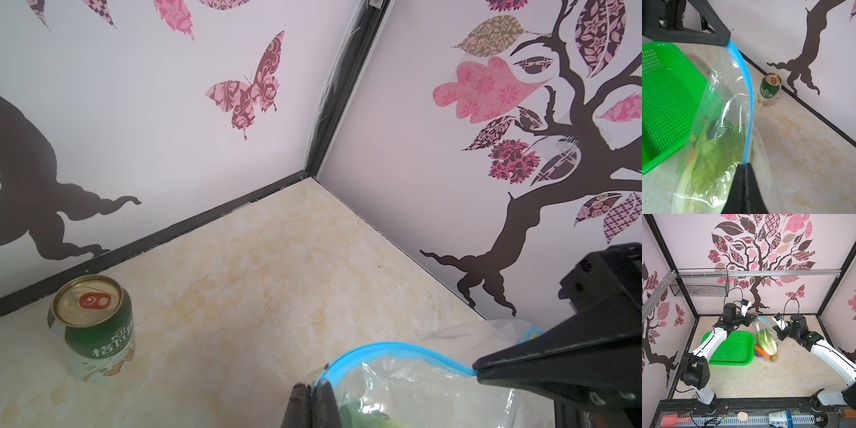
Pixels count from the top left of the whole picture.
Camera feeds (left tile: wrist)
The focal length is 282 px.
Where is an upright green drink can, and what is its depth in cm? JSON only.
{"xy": [92, 328], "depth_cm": 25.4}
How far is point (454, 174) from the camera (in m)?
0.64
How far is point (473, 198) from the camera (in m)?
0.63
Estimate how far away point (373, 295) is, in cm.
56.8
